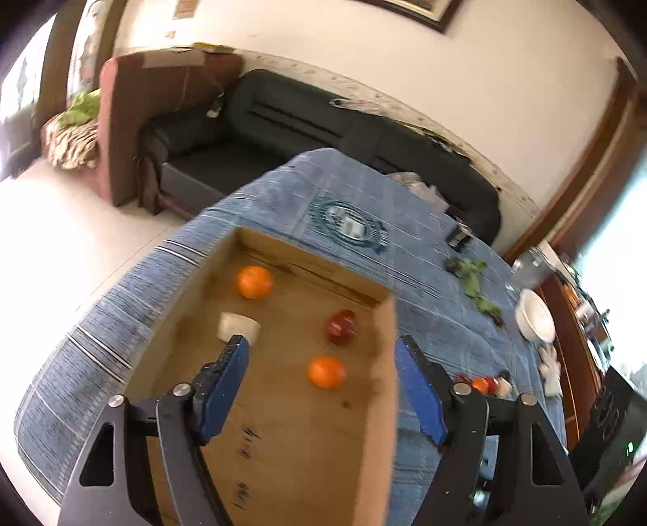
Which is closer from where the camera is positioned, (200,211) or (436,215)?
(436,215)

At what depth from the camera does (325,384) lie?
20.6 centimetres

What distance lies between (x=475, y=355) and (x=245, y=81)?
171.4 cm

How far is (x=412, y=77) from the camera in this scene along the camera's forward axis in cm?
107.6

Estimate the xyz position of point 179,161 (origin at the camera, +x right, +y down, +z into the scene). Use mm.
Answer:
(-695, -539, 976)

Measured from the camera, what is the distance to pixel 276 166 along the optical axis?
1.233 meters

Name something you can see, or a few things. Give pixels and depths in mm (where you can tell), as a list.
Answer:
- red fruit [342,327]: 246 mm
- dark sofa [283,117]: 1210 mm
- white bowl [536,320]
- shallow cardboard box [384,364]: 240 mm

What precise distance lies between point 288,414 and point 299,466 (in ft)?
0.160

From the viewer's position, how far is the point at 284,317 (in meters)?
0.255

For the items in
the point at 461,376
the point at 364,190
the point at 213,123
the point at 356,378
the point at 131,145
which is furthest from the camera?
the point at 213,123

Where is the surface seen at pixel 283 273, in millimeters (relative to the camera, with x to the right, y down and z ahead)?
(-46, 2, 295)

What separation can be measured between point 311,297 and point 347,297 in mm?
49

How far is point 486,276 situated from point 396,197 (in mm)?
316

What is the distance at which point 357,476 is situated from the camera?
6.54 inches

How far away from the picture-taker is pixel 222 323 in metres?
0.200

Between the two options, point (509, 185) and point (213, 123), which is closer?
point (213, 123)

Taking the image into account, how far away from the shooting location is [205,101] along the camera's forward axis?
113.5 centimetres

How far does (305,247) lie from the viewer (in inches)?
13.18
